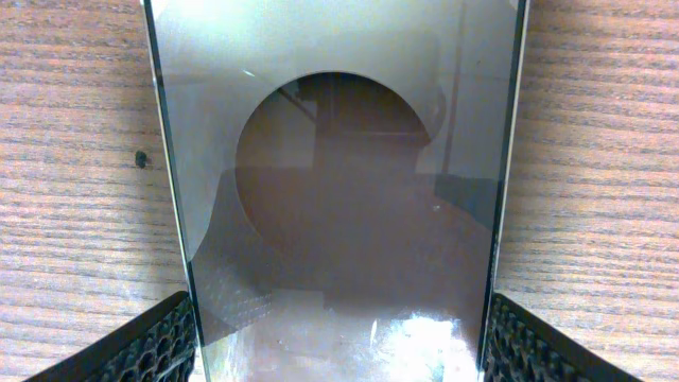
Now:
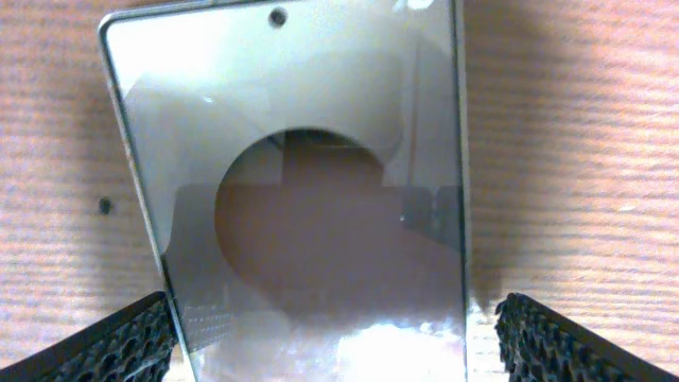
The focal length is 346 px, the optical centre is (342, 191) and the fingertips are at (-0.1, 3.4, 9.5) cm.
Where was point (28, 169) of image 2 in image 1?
[65, 120]
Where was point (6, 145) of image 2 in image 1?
[44, 94]
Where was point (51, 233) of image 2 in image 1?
[89, 188]
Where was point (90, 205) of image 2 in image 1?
[126, 158]
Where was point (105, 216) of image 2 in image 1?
[142, 170]
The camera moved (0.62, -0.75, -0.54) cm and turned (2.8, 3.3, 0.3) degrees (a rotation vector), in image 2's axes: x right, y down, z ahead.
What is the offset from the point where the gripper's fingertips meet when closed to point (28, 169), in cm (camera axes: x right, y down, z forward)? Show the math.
In image 1: (65, 120)
Lens distortion: small
Corrected for the turn = (65, 120) rotated by (-2.8, -3.3, -0.3) degrees = (33, 136)
Parallax in y = 136 − 169 = -33 px
Pixels from centre = 136 − 191 = -55 px
Depth = (focal length × move down − pixels from centre × move ahead) / parallax = (346 × (-0.75) − (-55) × (-0.54)) / (-33) = (-259.5 − 29.7) / (-33) = -289.2 / (-33) = 8.8 cm
Right of the camera = (x − centre x) × depth / focal length = (28 − 342) × 8.8 / 346 = -8.0 cm
Down from the camera = (y − centre y) × depth / focal length = (169 − 191) × 8.8 / 346 = -0.6 cm
Offset = (right, down, depth) − fingertips = (-8.0, -0.6, 8.8) − (-0.1, 3.4, 9.5) = (-7.9, -4.0, -0.7) cm
Between the fingers? no
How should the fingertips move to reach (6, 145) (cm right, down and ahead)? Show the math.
In image 1: (44, 94)
Lens distortion: small
Corrected for the turn = (44, 94) rotated by (-2.8, -3.3, -0.3) degrees = (11, 109)
Parallax in y = 109 − 145 = -36 px
Pixels from centre = 109 − 191 = -82 px
Depth = (focal length × move down − pixels from centre × move ahead) / parallax = (346 × (-0.75) − (-82) × (-0.54)) / (-36) = (-259.5 − 44.28) / (-36) = -303.78 / (-36) = 8.4 cm
Right of the camera = (x − centre x) × depth / focal length = (6 − 342) × 8.4 / 346 = -8.2 cm
Down from the camera = (y − centre y) × depth / focal length = (145 − 191) × 8.4 / 346 = -1.1 cm
Offset = (right, down, depth) − fingertips = (-8.2, -1.1, 8.4) − (-0.1, 3.4, 9.5) = (-8.1, -4.5, -1.1) cm
Between the fingers? no
